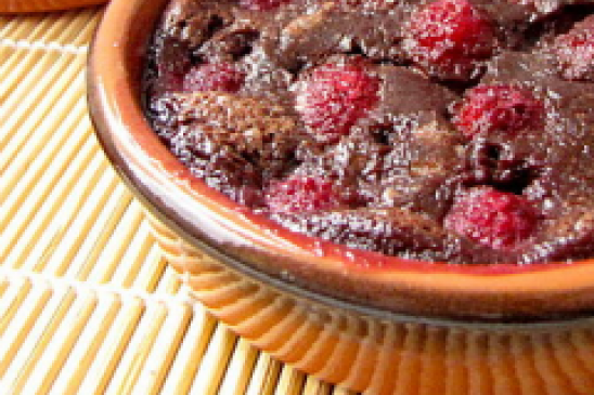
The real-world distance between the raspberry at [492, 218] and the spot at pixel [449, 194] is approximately 14mm.
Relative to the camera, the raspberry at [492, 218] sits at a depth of 293mm.
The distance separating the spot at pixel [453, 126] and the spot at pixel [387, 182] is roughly 25mm.
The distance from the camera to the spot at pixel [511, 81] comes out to 335mm.
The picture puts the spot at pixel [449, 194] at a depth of 304mm.
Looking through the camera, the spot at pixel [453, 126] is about 324mm away.
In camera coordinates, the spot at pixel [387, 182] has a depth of 309mm.
